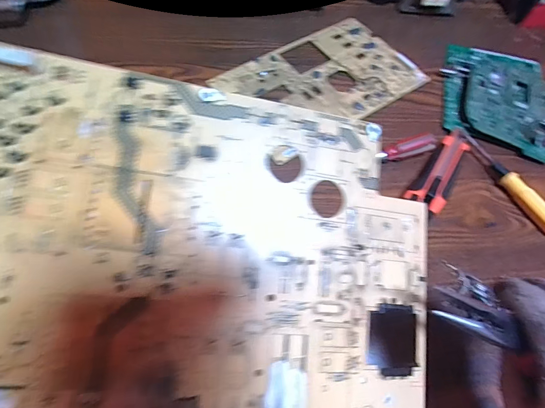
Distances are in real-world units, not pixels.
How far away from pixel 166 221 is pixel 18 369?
3.75 inches

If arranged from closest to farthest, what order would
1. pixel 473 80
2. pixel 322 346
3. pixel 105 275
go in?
pixel 105 275, pixel 322 346, pixel 473 80

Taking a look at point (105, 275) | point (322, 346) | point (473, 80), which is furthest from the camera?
point (473, 80)

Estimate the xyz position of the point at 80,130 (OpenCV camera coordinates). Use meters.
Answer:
(-0.103, -0.039, 0.172)

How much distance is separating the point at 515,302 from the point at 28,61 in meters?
0.297

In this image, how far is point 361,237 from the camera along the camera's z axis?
0.205 m

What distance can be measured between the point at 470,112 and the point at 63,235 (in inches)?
18.62

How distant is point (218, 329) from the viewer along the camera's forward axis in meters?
0.176

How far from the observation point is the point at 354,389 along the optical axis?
19.0 centimetres

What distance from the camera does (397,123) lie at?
0.435 metres

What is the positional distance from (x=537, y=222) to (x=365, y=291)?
0.974 ft

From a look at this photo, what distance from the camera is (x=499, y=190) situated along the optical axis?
391 mm

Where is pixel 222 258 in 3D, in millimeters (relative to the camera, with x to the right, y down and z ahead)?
(-28, 31, 182)

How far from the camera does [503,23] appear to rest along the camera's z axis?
1.779 feet

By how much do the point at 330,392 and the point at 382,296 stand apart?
2.52 inches

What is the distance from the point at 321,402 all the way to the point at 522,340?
4.68 inches

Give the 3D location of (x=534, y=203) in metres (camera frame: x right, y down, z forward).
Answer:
(0.296, 0.000, 0.365)

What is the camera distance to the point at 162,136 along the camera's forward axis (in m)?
0.183

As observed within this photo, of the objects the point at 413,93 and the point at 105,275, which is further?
the point at 413,93

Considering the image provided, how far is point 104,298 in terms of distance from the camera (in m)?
0.165

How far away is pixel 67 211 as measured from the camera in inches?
6.51

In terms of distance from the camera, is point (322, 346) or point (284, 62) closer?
point (322, 346)

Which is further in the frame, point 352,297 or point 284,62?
point 284,62
